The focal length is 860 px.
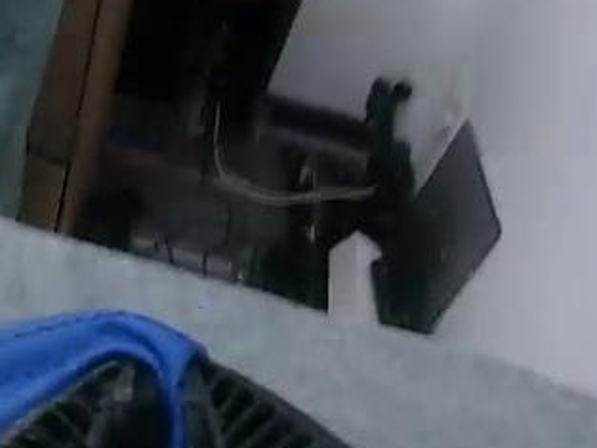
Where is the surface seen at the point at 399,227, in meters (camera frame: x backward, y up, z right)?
(-1.580, -0.007, 0.181)

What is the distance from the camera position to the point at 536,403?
51.1 cm

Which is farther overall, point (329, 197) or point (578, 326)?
point (329, 197)

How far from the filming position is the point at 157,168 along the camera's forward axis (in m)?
1.684

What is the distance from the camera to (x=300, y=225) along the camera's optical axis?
1.650 m

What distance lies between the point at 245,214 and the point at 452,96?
1.470 ft

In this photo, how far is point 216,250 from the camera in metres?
1.590

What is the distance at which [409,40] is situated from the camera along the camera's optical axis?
1655 millimetres

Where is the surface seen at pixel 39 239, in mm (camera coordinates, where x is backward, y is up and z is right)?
(-470, -8, -144)

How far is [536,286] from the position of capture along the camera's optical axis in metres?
1.094

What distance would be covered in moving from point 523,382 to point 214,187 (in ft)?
4.029

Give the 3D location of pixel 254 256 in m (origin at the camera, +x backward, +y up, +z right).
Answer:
(-1.609, -0.061, -0.082)

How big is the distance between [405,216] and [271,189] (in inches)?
12.11

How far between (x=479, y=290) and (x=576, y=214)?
0.229m

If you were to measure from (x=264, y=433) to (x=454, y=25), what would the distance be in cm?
151.8

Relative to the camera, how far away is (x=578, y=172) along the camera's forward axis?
42.15 inches

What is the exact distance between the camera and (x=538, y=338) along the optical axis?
3.451 ft

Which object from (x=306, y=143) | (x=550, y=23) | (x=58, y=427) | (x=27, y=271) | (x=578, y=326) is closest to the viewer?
(x=58, y=427)

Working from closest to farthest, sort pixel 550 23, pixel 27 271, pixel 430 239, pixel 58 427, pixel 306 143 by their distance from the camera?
pixel 58 427, pixel 27 271, pixel 550 23, pixel 430 239, pixel 306 143

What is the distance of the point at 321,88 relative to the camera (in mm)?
1855

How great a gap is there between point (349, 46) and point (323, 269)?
539mm

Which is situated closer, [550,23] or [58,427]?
[58,427]

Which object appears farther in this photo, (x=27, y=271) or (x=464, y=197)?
(x=464, y=197)
